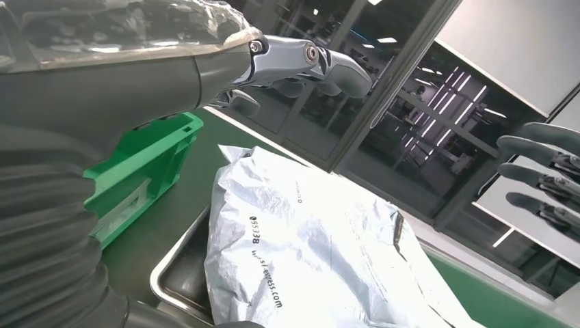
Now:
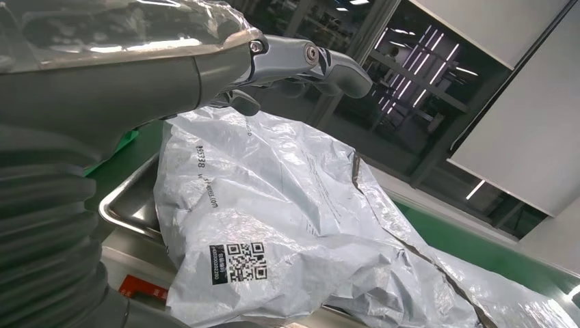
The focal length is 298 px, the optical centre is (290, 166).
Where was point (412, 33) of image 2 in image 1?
[439, 73]
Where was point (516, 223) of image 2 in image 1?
[550, 278]
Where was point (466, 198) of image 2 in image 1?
[493, 246]
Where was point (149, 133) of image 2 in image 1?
[188, 177]
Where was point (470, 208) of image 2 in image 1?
[498, 258]
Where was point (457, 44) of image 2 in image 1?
[485, 86]
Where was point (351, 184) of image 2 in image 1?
[393, 247]
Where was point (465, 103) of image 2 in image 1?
[494, 147]
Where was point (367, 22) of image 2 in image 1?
[397, 62]
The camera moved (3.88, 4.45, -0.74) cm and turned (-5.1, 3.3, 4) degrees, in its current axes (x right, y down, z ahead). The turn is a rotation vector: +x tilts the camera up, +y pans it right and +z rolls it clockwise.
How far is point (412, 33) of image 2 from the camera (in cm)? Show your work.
In image 1: (439, 73)
Lens distortion: small
Corrected for the turn = (439, 73) rotated by (5.1, -3.3, -4) degrees = (415, 36)
Parallax in x = 415 - 412 = 3 px, too small to triangulate
Depth by eye ≈ 241.8 cm
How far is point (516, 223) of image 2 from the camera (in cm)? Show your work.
In image 1: (550, 278)
Lens distortion: small
Corrected for the turn = (550, 278) rotated by (5.1, -3.3, -4) degrees = (521, 228)
Parallax in x = 521 - 516 = 5 px, too small to triangulate
Depth by eye ≈ 289.9 cm
